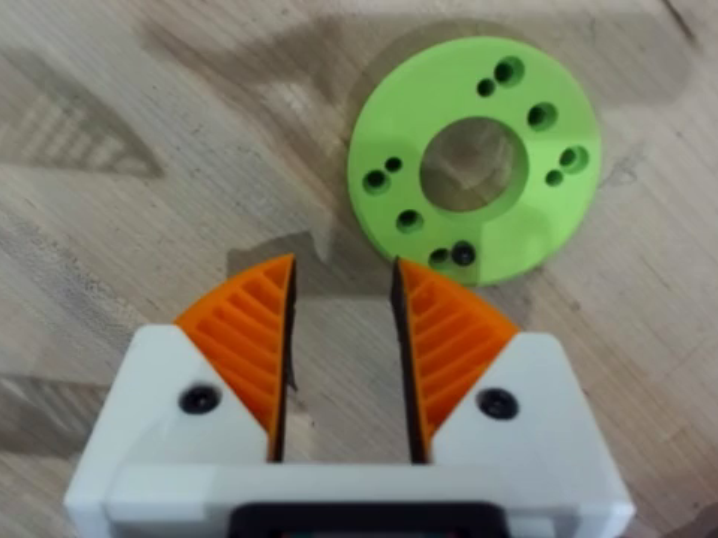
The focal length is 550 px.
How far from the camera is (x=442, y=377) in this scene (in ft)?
0.443

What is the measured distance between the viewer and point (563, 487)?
10.4 centimetres

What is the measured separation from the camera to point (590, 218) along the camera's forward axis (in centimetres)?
21.9

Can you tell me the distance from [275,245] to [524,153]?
101 mm

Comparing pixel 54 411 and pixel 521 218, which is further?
pixel 54 411

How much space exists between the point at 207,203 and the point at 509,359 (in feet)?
0.448

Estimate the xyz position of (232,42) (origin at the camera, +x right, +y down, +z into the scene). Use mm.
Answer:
(-46, -83, 196)

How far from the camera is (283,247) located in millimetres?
223

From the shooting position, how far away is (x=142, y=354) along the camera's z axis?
12.7 cm

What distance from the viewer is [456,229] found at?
203 millimetres

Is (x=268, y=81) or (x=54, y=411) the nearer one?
(x=268, y=81)

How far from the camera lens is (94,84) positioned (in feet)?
0.659

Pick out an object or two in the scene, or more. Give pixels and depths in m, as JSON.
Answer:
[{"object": "green holed plastic disc", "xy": [474, 157], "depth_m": 0.211}]

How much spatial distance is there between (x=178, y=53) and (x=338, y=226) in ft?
0.289

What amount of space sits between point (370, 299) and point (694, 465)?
171 millimetres

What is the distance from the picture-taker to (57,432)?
253 mm

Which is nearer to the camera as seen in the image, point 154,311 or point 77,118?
point 77,118

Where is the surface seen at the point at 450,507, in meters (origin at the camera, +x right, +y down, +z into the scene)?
(0.016, 0.043, 0.099)
